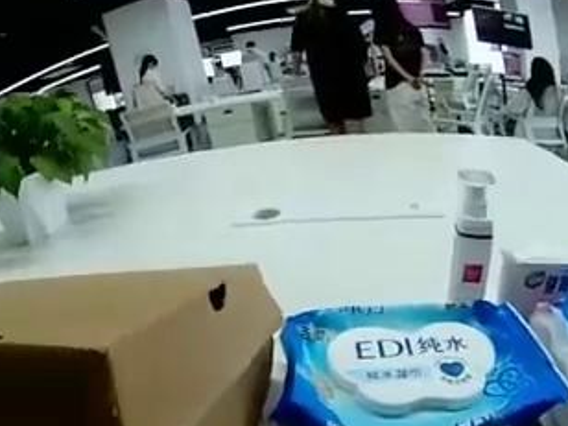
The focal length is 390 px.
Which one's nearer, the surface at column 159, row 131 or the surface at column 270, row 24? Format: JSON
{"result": "surface at column 159, row 131"}
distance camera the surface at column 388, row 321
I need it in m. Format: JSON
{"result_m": 0.252}
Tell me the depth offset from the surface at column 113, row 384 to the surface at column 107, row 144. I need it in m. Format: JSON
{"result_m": 0.608}
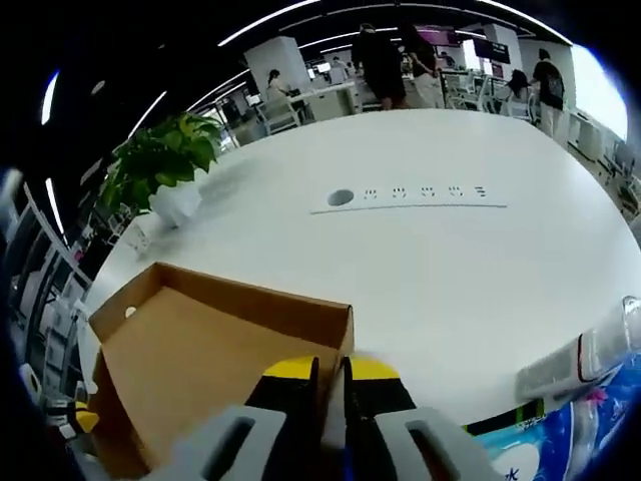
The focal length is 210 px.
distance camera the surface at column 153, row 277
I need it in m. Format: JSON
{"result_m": 0.226}
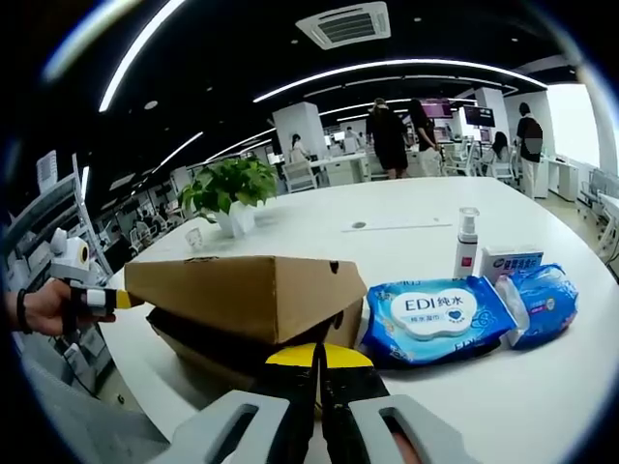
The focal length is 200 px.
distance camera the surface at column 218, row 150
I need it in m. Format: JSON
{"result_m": 4.964}
